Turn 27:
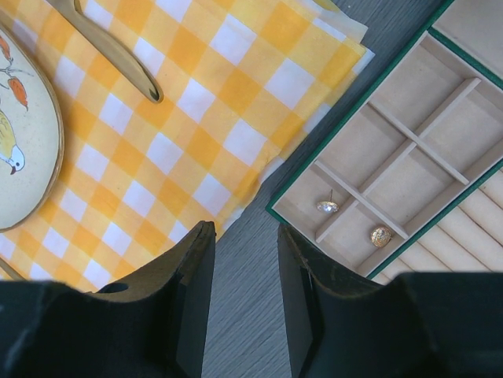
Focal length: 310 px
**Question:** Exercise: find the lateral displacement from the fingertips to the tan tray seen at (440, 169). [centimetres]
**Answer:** 12.8 right

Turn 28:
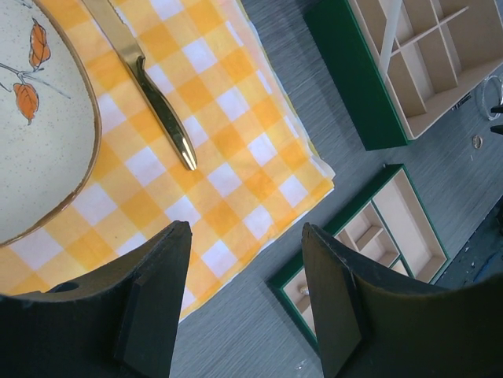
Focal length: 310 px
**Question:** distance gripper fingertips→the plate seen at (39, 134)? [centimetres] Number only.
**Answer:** 17.8

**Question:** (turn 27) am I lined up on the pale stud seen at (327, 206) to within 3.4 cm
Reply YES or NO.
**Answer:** NO

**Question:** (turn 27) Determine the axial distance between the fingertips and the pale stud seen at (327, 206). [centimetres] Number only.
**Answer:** 5.0

